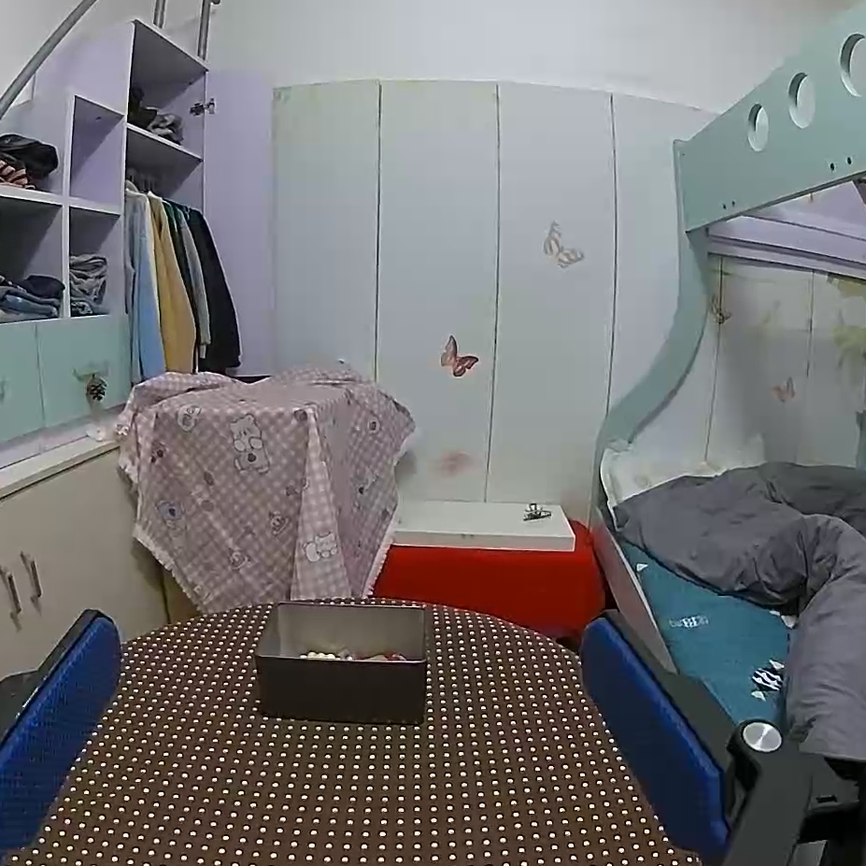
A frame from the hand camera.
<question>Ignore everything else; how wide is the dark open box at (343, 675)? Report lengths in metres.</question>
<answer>0.139m</answer>
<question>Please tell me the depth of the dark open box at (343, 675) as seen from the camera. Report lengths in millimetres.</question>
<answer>448mm</answer>
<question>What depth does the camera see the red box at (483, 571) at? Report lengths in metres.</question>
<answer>1.650m</answer>
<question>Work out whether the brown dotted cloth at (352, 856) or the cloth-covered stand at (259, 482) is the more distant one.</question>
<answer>The cloth-covered stand</answer>
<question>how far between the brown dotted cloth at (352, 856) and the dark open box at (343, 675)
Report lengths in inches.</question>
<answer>6.2in</answer>
